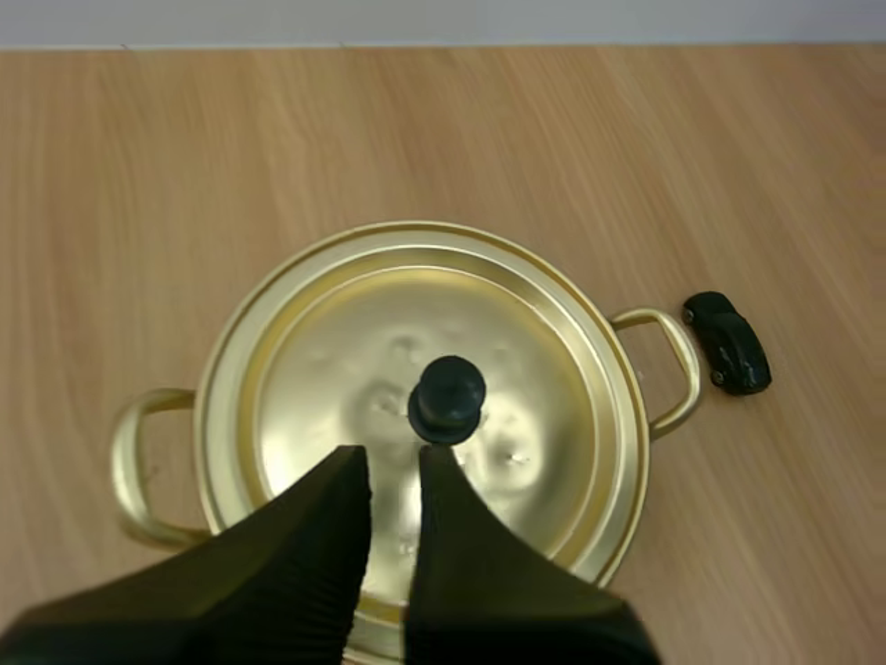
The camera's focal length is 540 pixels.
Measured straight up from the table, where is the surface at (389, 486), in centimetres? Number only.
7.6
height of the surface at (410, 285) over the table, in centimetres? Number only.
6.8
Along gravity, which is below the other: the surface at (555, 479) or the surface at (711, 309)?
surface at (711, 309)
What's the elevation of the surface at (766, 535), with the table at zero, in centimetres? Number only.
0.0
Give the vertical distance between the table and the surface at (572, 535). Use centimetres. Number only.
6.8
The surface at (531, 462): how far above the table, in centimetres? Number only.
7.2
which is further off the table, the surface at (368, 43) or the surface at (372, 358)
surface at (372, 358)
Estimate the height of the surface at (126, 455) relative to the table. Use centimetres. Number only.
9.1
